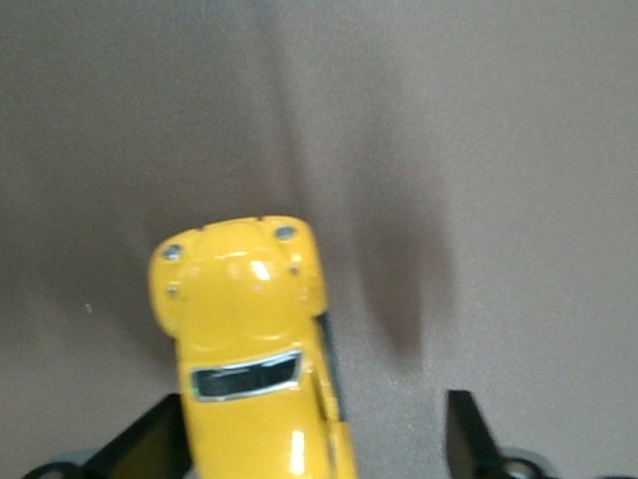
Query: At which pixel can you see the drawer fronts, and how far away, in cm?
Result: Can't see any drawer fronts
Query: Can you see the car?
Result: Yes
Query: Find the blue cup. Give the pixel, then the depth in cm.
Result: No blue cup visible
